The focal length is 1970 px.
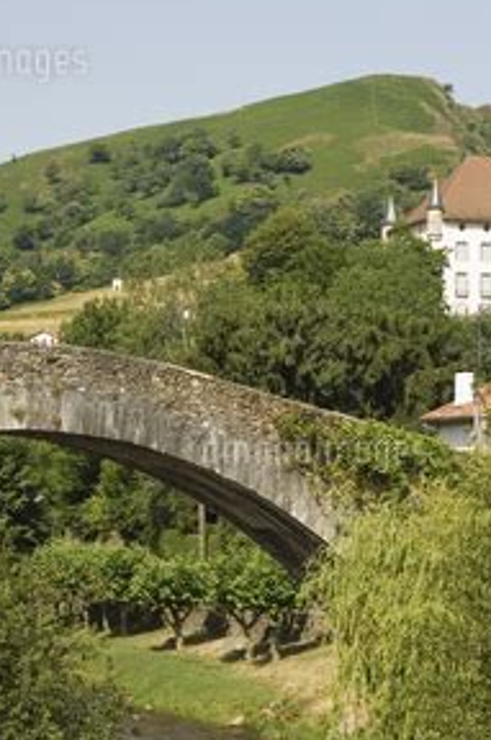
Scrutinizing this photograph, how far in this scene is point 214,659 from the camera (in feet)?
195

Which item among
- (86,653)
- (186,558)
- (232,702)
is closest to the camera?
(86,653)

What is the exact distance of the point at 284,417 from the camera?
1624 inches

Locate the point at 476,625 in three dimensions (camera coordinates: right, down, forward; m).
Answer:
(3.42, 3.78, 28.94)

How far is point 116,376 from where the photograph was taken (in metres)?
39.0

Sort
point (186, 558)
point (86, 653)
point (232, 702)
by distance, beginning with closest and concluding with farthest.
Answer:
point (86, 653) → point (232, 702) → point (186, 558)

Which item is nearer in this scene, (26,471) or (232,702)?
(232,702)

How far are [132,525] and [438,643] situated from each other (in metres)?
47.8

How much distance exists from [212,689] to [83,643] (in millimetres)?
35733

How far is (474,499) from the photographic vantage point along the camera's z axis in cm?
3336

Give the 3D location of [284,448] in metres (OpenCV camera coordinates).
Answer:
(0.80, 1.64, 41.15)

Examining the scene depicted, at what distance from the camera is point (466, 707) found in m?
28.7

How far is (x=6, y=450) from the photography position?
7478 centimetres

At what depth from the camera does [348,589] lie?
120 feet

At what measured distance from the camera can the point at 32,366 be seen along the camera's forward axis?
37.8 metres

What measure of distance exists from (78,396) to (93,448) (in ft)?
6.96

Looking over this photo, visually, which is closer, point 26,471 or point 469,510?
point 469,510

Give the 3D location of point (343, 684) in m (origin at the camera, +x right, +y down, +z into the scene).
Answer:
(1.79, 5.78, 36.03)

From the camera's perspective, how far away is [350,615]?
1430 inches

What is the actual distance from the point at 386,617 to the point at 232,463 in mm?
6416

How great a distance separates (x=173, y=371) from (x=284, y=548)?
777 cm

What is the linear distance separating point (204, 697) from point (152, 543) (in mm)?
25798

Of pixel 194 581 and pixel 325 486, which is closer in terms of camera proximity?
pixel 325 486
